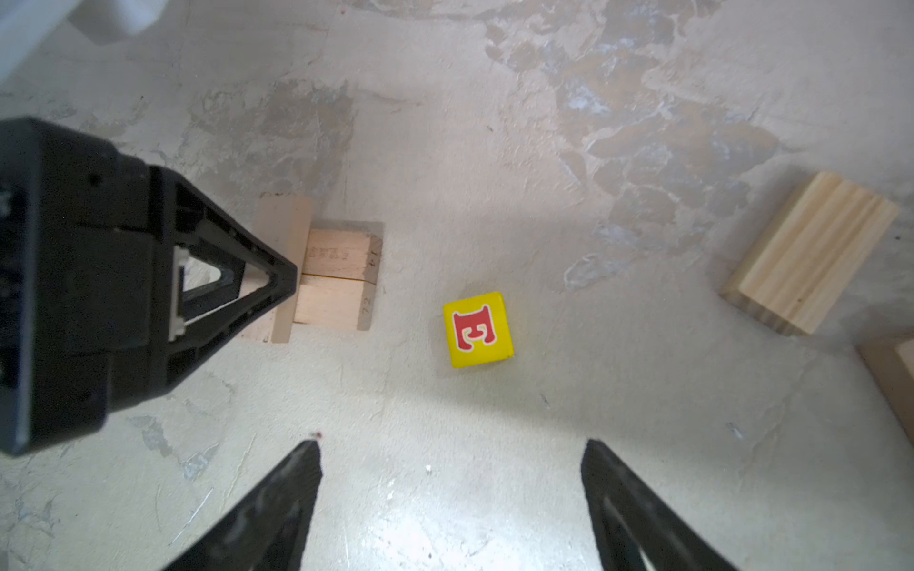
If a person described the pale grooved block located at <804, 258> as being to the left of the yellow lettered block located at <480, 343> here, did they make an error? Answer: yes
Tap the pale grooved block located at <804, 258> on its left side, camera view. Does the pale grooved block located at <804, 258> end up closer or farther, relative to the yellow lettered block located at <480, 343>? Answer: farther
